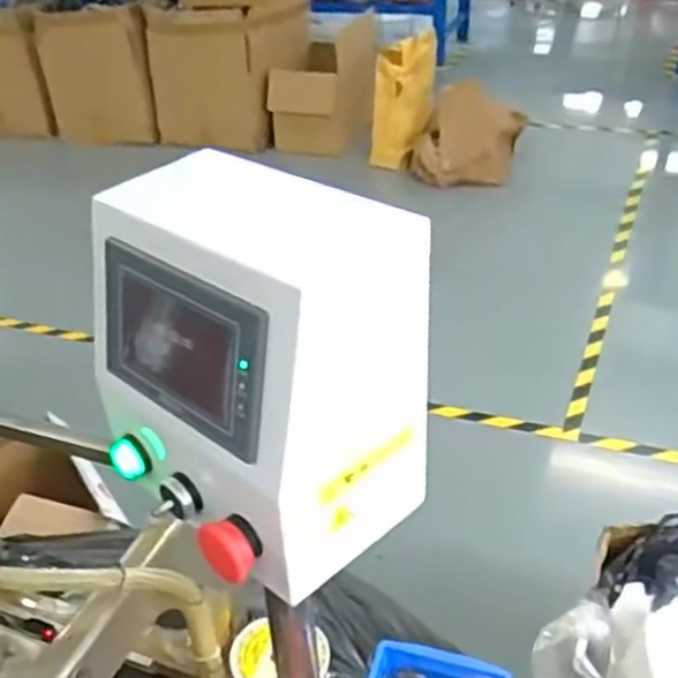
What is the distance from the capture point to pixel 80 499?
1916 mm

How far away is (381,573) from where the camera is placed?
9.088ft

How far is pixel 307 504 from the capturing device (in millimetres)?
441

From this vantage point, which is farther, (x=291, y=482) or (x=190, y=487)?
(x=190, y=487)

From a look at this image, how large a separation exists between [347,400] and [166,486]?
0.134 m

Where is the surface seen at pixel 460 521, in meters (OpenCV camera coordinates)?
(0.402, 0.611, 2.714)

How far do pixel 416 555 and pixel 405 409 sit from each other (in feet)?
7.875

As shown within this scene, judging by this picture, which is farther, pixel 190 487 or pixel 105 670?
pixel 105 670

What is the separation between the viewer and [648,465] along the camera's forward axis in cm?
221.3

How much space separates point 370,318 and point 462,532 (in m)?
2.409

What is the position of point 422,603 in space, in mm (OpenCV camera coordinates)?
(281, 893, 2713)

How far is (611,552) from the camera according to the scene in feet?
3.783

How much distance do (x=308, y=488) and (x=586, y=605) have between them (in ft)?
2.379

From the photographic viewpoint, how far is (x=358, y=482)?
46.6cm

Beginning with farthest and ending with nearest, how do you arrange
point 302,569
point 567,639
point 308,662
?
point 567,639 → point 308,662 → point 302,569

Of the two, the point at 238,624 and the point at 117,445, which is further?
the point at 238,624

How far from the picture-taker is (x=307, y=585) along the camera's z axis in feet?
1.529

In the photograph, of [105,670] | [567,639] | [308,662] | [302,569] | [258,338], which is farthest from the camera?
[567,639]

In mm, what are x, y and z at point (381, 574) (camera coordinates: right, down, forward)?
(145, 813, 2769)

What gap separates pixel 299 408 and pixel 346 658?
79.6 cm

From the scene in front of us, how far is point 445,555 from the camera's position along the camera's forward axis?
2716 millimetres

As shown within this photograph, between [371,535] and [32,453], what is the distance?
1.542m

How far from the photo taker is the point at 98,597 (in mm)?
611
